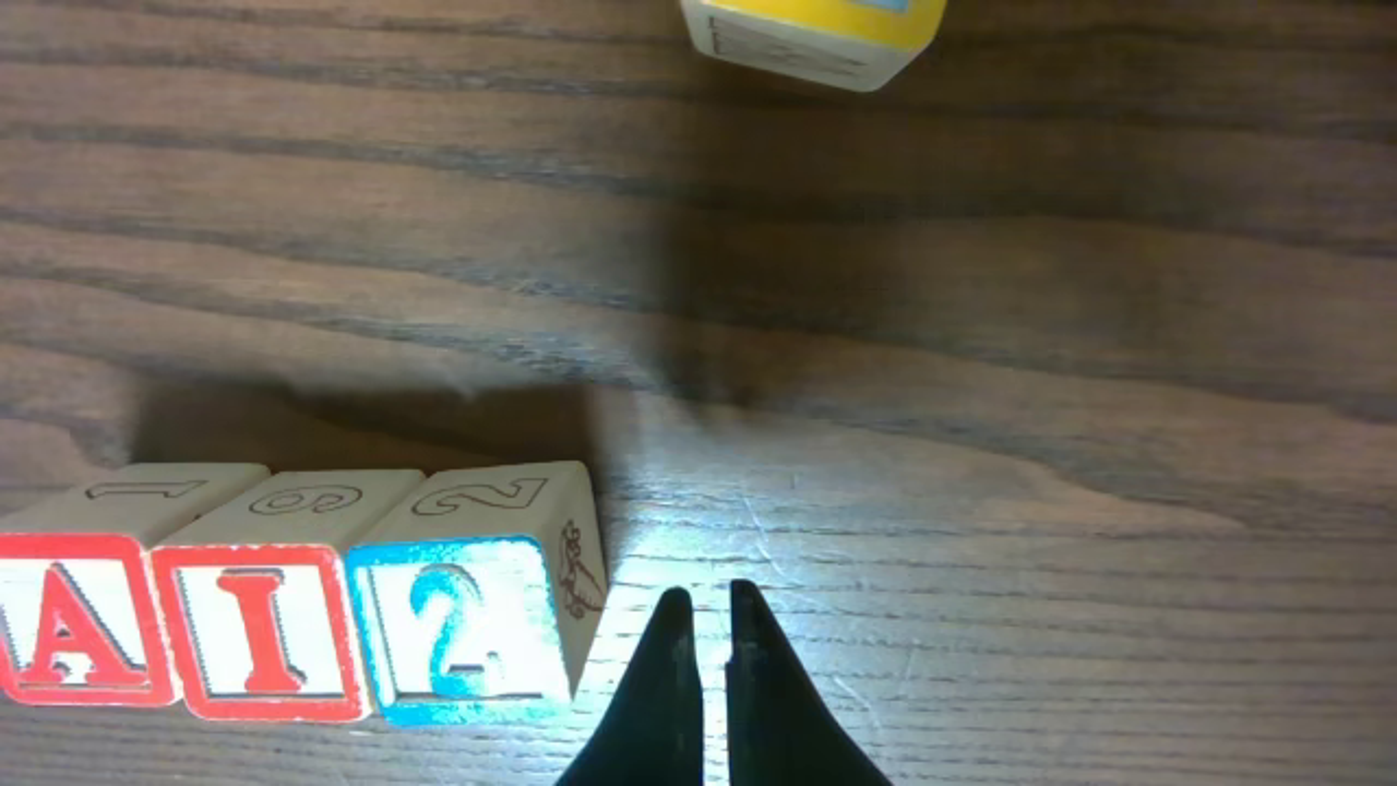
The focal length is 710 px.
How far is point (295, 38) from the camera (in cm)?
11.2
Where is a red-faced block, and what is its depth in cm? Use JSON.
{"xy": [249, 575], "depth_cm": 10.2}
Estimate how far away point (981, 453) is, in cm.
12.1
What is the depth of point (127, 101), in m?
0.117
